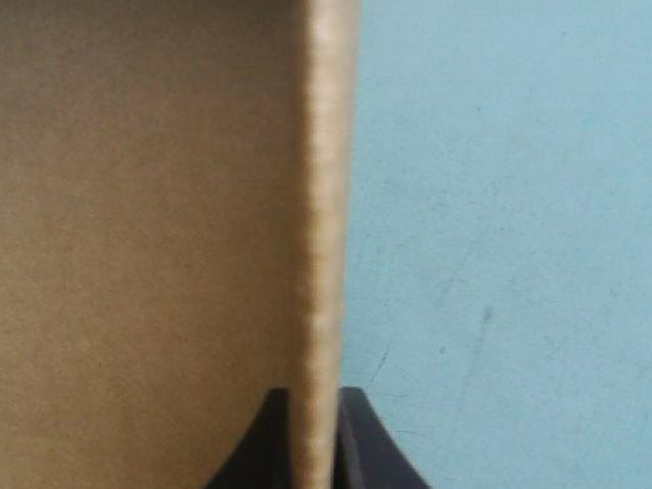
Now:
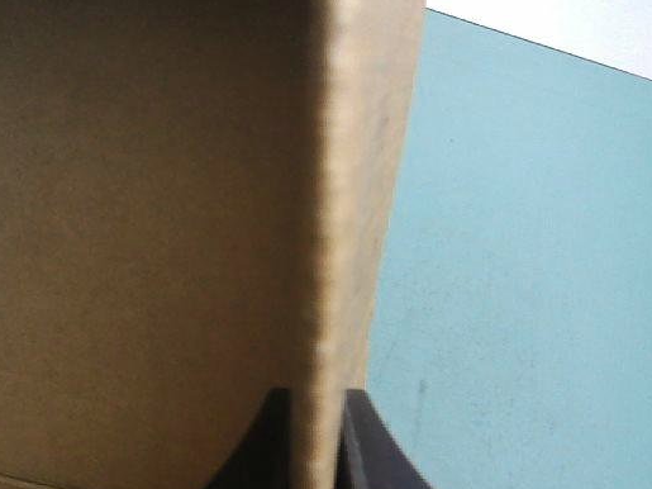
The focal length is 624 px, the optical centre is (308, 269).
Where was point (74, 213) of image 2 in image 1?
out of view
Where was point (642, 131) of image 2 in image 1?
out of view
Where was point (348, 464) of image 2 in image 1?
on the gripper
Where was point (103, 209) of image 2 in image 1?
out of view
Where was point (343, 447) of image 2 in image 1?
on the gripper
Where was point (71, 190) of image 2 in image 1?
out of view
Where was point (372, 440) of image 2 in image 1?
on the gripper
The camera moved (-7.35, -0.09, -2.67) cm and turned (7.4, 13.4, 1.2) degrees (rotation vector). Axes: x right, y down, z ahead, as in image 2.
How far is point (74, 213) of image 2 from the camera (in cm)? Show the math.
In image 1: out of view, so can't triangulate
Depth by eye ≈ 17.8 cm
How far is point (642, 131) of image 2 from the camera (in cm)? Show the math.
In image 1: out of view, so can't triangulate
Depth by eye ≈ 59.5 cm
